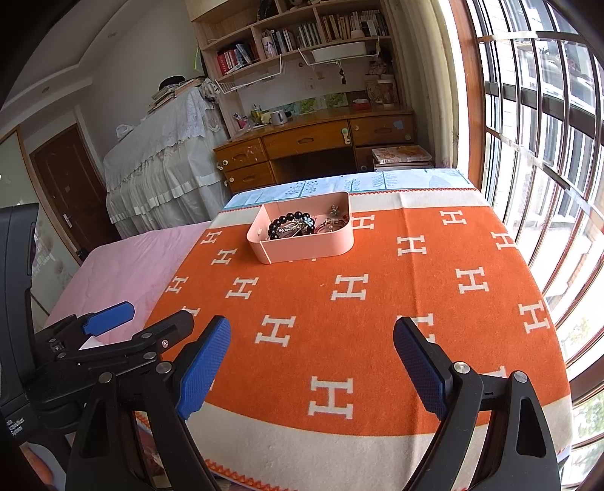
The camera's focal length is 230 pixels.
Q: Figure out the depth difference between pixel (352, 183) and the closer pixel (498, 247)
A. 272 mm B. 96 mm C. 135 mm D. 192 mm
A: A. 272 mm
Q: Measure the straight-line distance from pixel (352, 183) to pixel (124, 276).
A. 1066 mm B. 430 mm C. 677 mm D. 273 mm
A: A. 1066 mm
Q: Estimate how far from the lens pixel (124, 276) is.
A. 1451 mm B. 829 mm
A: B. 829 mm
